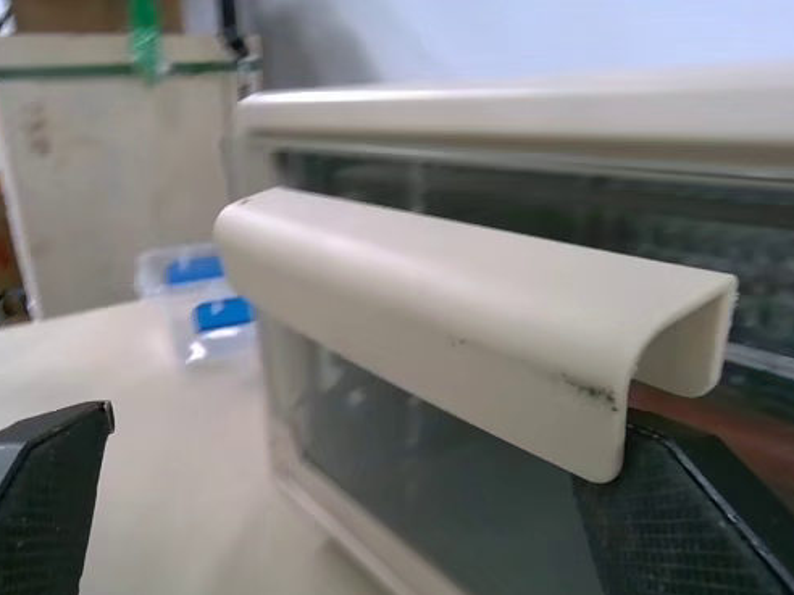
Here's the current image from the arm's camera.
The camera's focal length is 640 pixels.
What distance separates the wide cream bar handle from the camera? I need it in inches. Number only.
3.8
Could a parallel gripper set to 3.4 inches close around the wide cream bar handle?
yes
